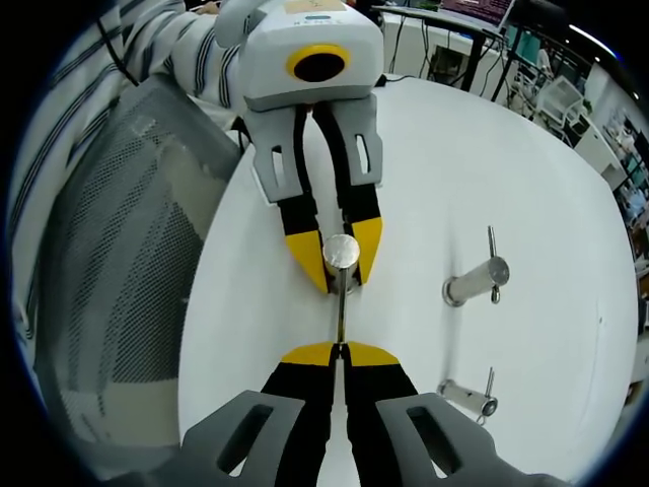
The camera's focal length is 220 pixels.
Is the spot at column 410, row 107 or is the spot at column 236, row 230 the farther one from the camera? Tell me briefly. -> Probably the spot at column 410, row 107.
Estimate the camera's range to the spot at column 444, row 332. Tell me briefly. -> Depth: 15.1 cm.
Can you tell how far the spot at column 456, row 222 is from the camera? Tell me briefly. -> 18.9 cm, roughly.
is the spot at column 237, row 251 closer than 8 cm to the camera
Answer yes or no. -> no
